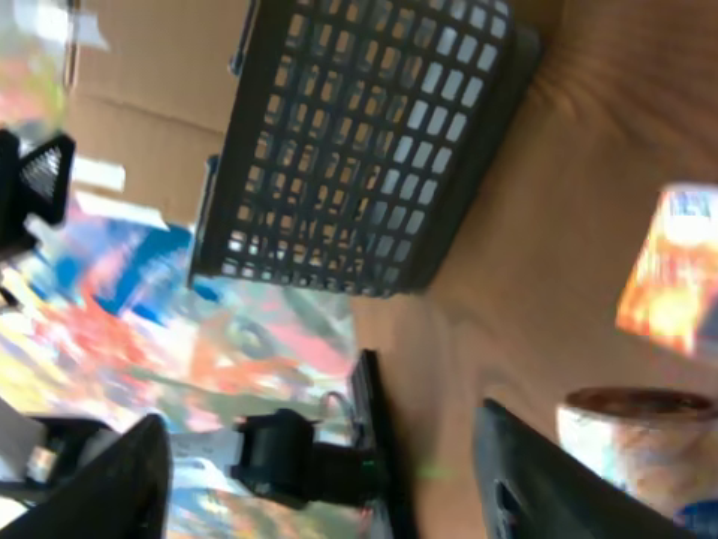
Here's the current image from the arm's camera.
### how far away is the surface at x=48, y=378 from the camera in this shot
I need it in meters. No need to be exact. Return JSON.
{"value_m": 1.15}

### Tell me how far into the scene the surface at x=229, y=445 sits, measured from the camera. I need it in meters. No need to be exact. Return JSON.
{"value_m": 0.51}

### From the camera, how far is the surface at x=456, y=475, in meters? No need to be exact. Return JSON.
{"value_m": 0.43}

